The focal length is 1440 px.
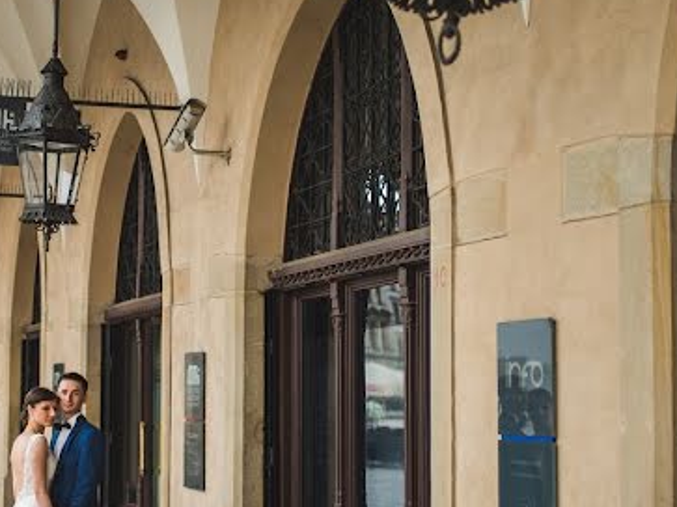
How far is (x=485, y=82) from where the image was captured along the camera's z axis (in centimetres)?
714

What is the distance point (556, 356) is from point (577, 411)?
0.88 feet

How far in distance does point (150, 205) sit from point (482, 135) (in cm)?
778

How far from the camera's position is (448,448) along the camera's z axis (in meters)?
7.32

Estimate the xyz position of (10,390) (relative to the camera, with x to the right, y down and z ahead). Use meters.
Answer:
(-4.61, 1.93, 19.90)

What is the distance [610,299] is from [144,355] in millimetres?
8874

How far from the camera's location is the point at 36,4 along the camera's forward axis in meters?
14.2

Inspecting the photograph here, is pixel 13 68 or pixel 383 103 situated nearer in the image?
pixel 383 103

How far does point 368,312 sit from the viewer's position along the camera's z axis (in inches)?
368

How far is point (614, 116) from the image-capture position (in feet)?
19.9

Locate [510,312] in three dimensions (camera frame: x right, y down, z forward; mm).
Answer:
(795, 274, 6765)

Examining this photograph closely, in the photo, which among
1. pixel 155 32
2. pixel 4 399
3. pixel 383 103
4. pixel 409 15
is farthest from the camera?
pixel 4 399

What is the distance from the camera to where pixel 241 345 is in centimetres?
1054

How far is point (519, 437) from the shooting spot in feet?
21.7

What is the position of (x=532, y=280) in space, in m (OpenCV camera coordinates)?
(0.87, 0.12, 6.59)

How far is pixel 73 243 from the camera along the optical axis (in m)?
15.8

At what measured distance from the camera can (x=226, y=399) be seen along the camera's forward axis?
34.9 ft

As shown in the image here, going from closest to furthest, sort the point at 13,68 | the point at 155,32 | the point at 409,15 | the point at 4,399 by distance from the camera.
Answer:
the point at 409,15 < the point at 155,32 < the point at 13,68 < the point at 4,399

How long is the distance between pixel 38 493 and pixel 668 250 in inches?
156

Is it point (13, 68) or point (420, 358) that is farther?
point (13, 68)

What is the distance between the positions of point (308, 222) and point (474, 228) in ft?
11.0

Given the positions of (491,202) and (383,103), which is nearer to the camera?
(491,202)

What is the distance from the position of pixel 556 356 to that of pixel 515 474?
2.08 feet
